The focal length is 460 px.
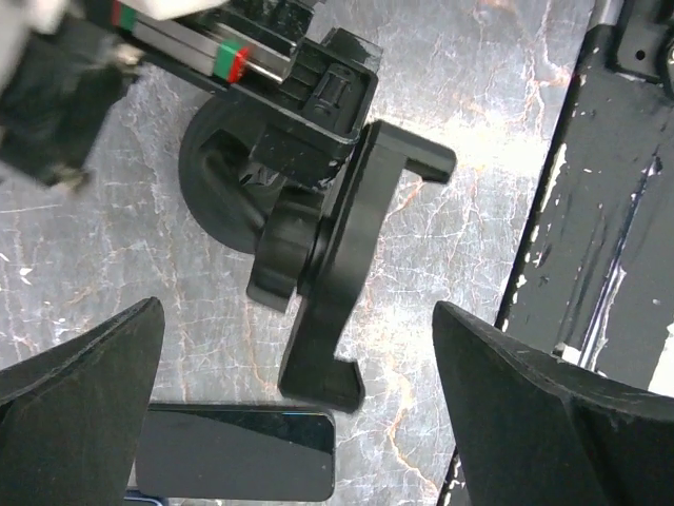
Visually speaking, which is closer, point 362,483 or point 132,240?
point 132,240

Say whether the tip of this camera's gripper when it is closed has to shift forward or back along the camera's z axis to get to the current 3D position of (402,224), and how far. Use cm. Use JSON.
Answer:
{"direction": "forward", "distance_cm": 16.6}

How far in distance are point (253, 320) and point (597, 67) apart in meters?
0.284

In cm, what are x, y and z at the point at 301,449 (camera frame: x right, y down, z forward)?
(-2.6, 14.2, 32.7)

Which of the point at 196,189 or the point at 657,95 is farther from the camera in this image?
the point at 657,95

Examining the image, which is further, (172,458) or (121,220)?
(172,458)

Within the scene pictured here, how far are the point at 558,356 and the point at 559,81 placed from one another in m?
0.190

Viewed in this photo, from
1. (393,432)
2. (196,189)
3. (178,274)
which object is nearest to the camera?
(196,189)

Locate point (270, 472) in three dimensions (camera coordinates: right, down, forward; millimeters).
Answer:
(-49, 161, 328)

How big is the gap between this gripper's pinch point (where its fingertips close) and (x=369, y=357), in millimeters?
191

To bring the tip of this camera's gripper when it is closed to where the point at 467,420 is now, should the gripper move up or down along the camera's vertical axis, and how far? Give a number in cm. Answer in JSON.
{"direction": "down", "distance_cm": 2.4}

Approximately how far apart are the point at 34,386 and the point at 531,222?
31.1 cm

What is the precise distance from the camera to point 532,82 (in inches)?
12.05

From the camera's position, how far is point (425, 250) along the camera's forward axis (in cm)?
31.8

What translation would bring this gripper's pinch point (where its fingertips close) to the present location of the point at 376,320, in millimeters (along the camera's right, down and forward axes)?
(40, 29, 175)

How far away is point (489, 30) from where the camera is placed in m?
0.299

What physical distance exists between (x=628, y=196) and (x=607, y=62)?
89mm

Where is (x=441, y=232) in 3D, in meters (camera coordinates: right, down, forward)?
(0.071, -0.014, 0.317)

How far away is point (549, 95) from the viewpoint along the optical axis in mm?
308

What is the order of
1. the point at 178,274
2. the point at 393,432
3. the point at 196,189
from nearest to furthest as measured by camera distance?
the point at 196,189 → the point at 178,274 → the point at 393,432

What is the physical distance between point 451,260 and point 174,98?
0.216 metres

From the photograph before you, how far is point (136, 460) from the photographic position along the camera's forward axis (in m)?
0.323

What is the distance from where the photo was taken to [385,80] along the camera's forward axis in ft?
0.985

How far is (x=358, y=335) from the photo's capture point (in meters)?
0.325

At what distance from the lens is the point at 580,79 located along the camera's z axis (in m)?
0.308

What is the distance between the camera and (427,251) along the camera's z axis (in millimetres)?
319
